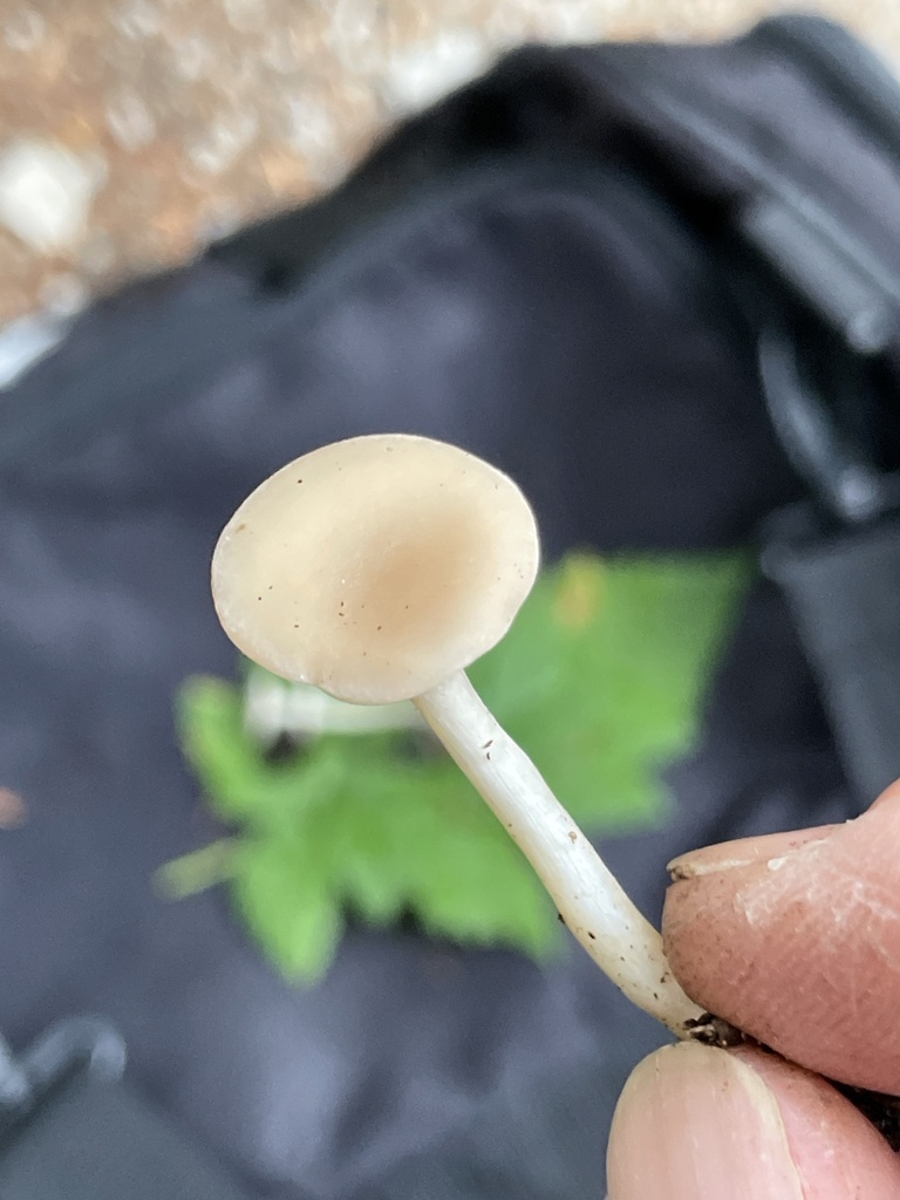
Looking through the camera, the white mushroom stem is about 14.8 cm away.
Between the mushroom at pixel (409,632) and the green leaf at pixel (423,813), the one lying at greater depth is the green leaf.
The Euclidean distance from the white mushroom stem at pixel (558,854) to the mushroom at pixel (409,632) measures 2.7 cm.
The picture puts point (377,936) at a depth of 22.0 cm.
The camera depth at point (244,80) is 28.1 cm.
